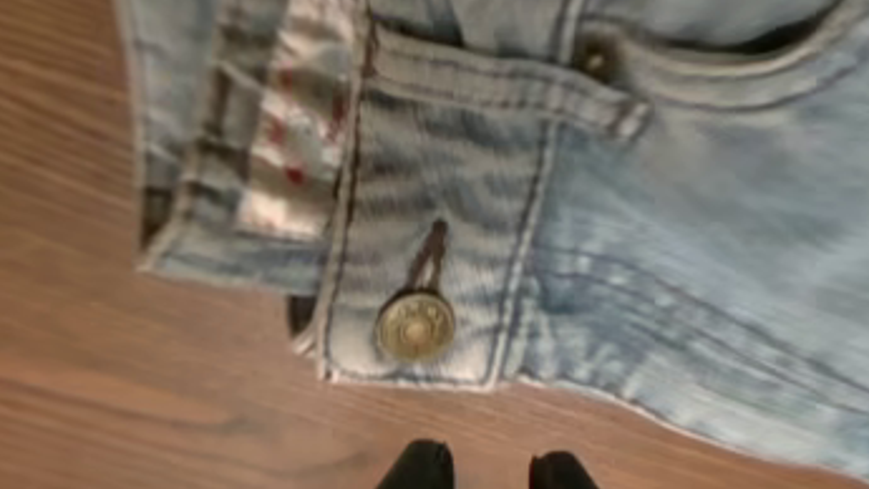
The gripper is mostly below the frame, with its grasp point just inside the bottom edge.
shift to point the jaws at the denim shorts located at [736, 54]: 5.2 centimeters right / 2.1 centimeters up
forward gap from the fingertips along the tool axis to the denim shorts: 10.2 centimeters
